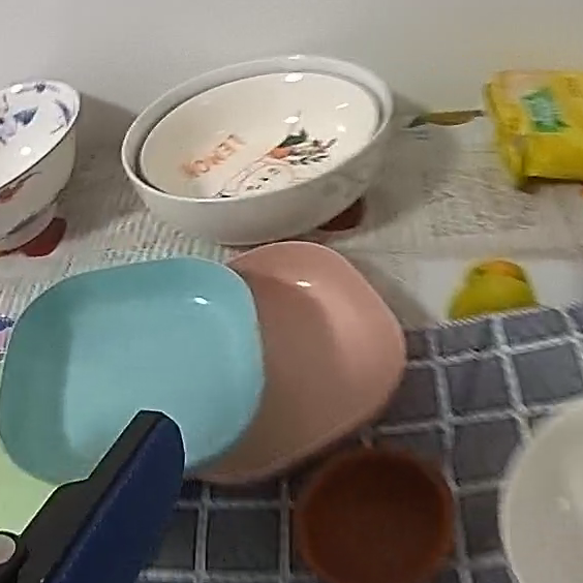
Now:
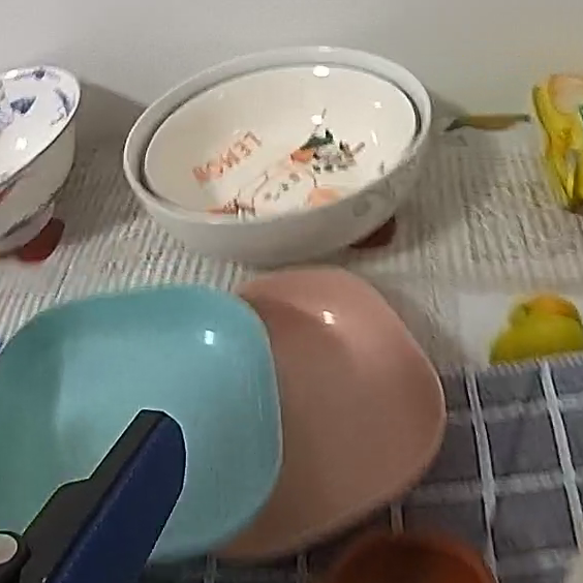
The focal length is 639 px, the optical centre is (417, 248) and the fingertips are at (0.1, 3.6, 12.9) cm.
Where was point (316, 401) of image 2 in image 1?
[294, 352]
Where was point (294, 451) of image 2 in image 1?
[273, 392]
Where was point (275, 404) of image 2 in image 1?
[258, 355]
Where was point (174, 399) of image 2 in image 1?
[171, 359]
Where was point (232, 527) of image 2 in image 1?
[219, 451]
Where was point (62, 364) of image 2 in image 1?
[71, 334]
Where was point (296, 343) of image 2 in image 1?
[276, 305]
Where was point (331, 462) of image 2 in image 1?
[306, 400]
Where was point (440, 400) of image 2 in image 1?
[403, 350]
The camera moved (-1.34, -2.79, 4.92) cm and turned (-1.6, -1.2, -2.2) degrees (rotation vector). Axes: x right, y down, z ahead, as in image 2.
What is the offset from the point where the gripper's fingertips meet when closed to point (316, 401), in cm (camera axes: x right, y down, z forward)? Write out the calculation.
Match in image 1: (294, 352)
Lens distortion: small
Without the rotation = (294, 352) rotated by (1.6, 1.2, 2.2) degrees = (305, 329)
Shift in y = 329 - 401 = -72 px
Pixels from centre = 329 - 248 = 81 px
Depth = (focal length * move down - pixels from centre * move ahead) / shift = (639 * (-2.79) - 81 * 4.92) / (-72) = (-1782.81 - 398.52) / (-72) = -2181.33 / (-72) = 30.3 cm
Right of the camera ~ -4.9 cm
Down from the camera ~ 7.5 cm
From the fingertips = (right, down, depth) - fingertips = (-4.9, 7.5, 30.3) - (0.1, 3.6, 12.9) = (-5.0, 3.9, 17.4) cm
Between the fingers? no
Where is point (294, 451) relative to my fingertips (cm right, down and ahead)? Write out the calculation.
Match in image 1: (273, 392)
Lens distortion: small
Without the rotation = (273, 392) rotated by (1.6, 1.2, 2.2) degrees = (283, 367)
Shift in y = 367 - 451 = -84 px
Pixels from centre = 367 - 248 = 119 px
Depth = (focal length * move down - pixels from centre * move ahead) / shift = (639 * (-2.79) - 119 * 4.92) / (-84) = (-1782.81 - 585.48) / (-84) = -2368.29 / (-84) = 28.2 cm
Right of the camera ~ -5.7 cm
Down from the camera ~ 9.4 cm
From the fingertips = (right, down, depth) - fingertips = (-5.7, 9.4, 28.2) - (0.1, 3.6, 12.9) = (-5.8, 5.8, 15.3) cm
Between the fingers? no
